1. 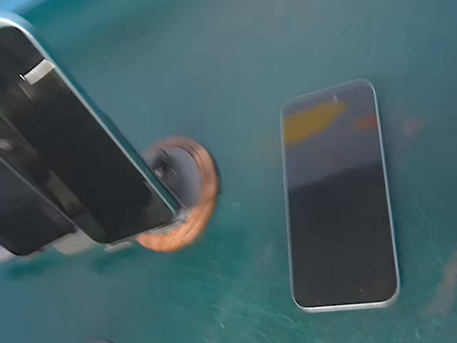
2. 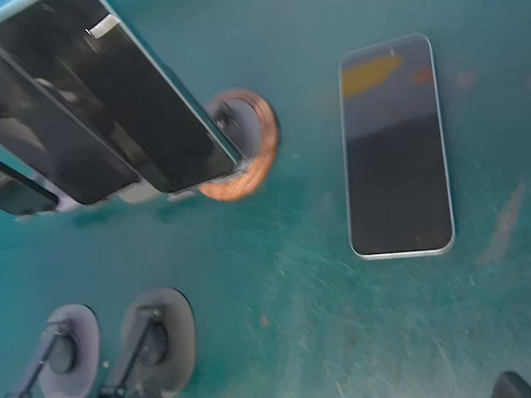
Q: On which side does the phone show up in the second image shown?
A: right
